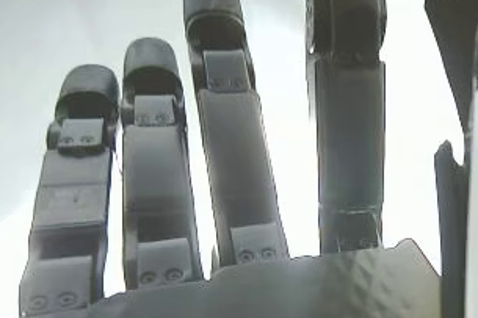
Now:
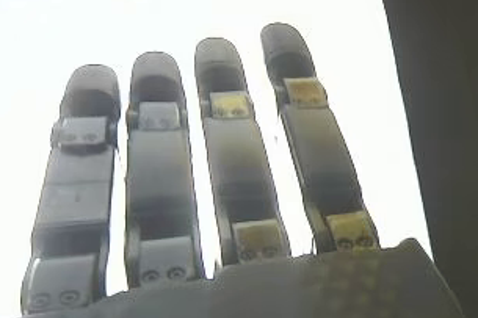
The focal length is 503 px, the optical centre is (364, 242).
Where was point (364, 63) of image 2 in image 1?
[408, 149]
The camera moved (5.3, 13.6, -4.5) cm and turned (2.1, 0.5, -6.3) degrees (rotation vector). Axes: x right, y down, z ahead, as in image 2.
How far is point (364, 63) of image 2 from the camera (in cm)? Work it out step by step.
Same point in image 1: (408, 149)
Lens distortion: small
With the camera's turn undone = (408, 149) rotated by (-2.1, -0.5, 6.3) degrees = (412, 173)
Disparity in y = 173 - 63 = 110 px
Pixels from centre = 173 - 242 = -69 px
Depth = (focal length * move down - pixels from centre * move ahead) / disparity = (503 * 13.6 - (-69) * (-4.5)) / 110 = (6840.8 - 310.5) / 110 = 6530.3 / 110 = 59.4 cm
